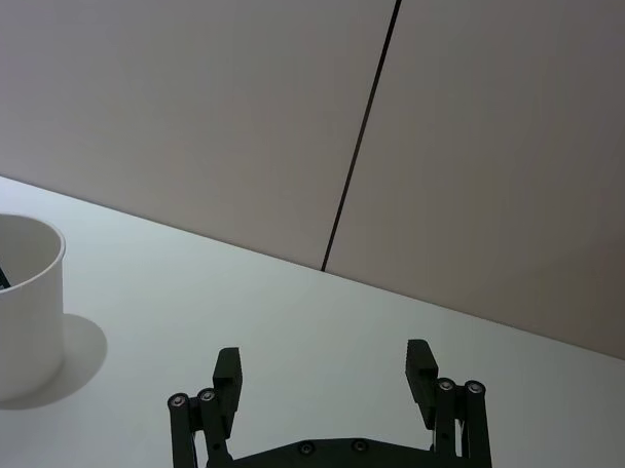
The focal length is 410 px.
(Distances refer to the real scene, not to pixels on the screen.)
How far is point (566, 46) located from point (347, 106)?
184 millimetres

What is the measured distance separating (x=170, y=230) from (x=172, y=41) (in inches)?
8.48

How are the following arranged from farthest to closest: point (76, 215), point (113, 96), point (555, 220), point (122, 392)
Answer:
point (76, 215), point (113, 96), point (555, 220), point (122, 392)

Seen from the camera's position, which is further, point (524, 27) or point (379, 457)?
point (524, 27)

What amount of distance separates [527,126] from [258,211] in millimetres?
285

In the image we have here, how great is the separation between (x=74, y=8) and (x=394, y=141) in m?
0.331

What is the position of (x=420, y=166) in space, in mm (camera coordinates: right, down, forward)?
(107, -67, 400)

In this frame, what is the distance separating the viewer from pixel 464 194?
405mm

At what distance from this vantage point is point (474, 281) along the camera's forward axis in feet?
1.498

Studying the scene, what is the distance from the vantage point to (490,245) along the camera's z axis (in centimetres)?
42.8

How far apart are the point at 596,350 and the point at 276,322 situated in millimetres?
380

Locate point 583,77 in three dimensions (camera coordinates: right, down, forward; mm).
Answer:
(223, -129, 330)

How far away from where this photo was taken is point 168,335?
1.214ft

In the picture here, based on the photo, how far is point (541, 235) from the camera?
1.346 feet

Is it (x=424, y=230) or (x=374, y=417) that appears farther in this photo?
(x=424, y=230)

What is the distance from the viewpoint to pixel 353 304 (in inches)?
17.97

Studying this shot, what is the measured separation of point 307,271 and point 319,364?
0.134 meters

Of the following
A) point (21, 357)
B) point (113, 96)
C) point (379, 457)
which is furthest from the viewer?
point (113, 96)

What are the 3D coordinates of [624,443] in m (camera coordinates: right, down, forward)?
(0.300, 0.202, 0.383)

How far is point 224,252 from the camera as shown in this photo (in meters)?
0.484

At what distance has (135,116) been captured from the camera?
0.434m

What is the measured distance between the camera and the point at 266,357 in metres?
0.373

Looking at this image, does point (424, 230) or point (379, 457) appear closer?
point (379, 457)
